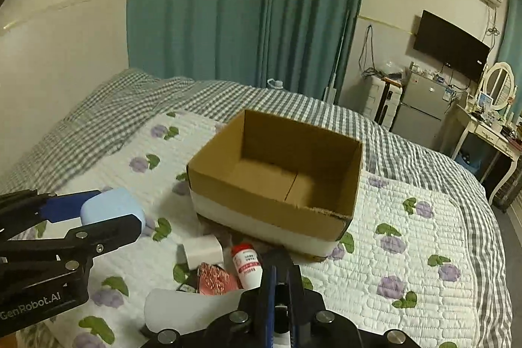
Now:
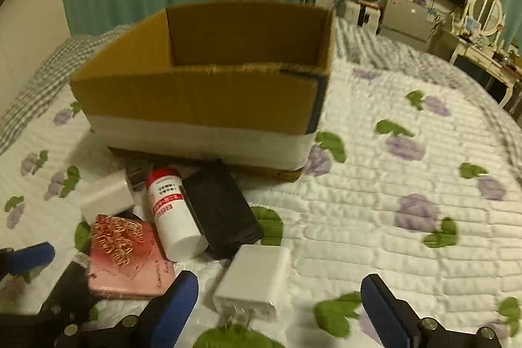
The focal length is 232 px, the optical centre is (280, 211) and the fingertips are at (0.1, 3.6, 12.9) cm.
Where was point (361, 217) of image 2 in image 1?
[357, 287]
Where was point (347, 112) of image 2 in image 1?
[359, 216]
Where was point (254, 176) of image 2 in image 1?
[298, 256]
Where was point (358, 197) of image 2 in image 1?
[357, 275]
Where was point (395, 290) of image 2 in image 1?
[371, 329]
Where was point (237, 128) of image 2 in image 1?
[299, 233]
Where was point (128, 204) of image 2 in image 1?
[220, 260]
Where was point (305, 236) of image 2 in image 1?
[324, 295]
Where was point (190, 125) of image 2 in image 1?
[267, 224]
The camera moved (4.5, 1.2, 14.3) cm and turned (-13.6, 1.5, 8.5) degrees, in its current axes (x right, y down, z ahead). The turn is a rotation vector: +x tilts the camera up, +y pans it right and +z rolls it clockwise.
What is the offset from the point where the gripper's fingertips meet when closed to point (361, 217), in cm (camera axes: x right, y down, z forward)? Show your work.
In image 1: (357, 287)
Lens distortion: small
With the camera's turn undone = (357, 287) rotated by (13.6, -1.5, -8.5) degrees = (353, 218)
Shift in x = 353 - 361 = -8 px, too small to triangulate
Depth ~ 18.8 cm
Right of the camera ~ 6.8 cm
Down from the camera ~ 0.6 cm
Offset = (right, down, depth) - fingertips = (6.8, 0.6, 18.8) - (0.1, 3.6, 12.9) = (6.7, -3.0, 5.9) cm
Between the fingers? no
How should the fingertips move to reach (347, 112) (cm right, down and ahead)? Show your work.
In image 1: (359, 216)
Lens distortion: too large to triangulate
Depth ~ 25.4 cm
Right of the camera ~ 8.1 cm
Down from the camera ~ -11.8 cm
Offset = (right, down, depth) - fingertips = (8.1, -11.8, 25.4) - (0.1, 3.6, 12.9) = (8.0, -15.4, 12.5) cm
Between the fingers? no
